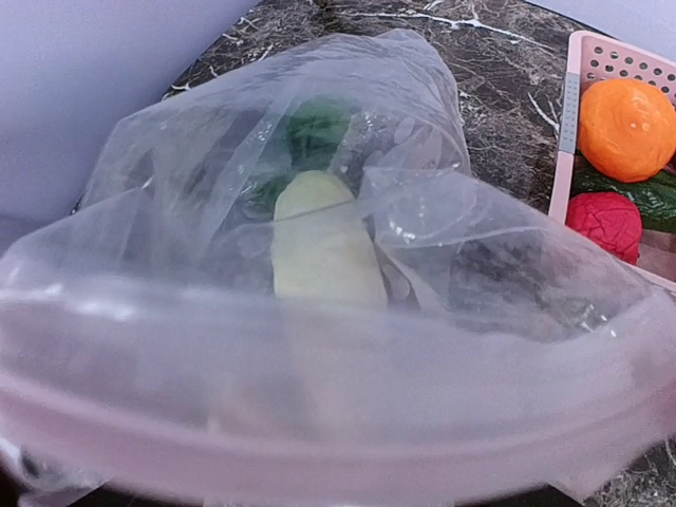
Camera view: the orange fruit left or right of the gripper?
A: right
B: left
A: right

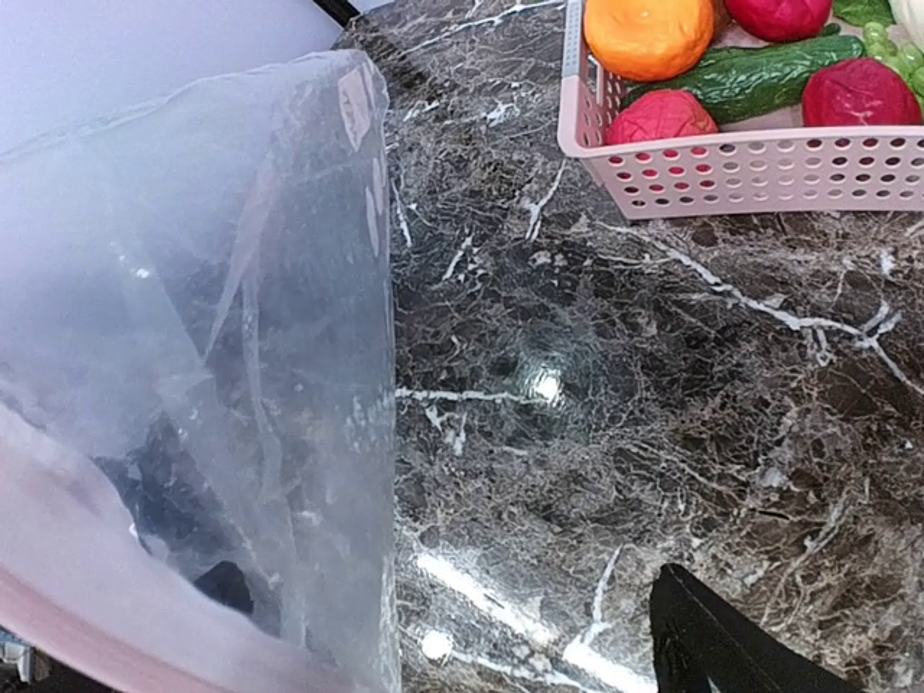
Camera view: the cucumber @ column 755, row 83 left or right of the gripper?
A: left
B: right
B: right

